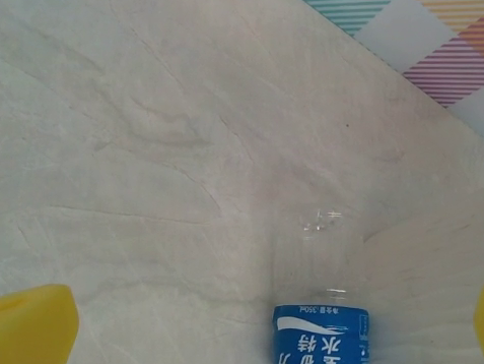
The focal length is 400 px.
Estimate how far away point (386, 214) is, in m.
0.41
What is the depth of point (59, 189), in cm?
25.7
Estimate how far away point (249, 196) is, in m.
0.33
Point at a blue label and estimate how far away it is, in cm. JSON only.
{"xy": [320, 341], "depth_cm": 25.0}
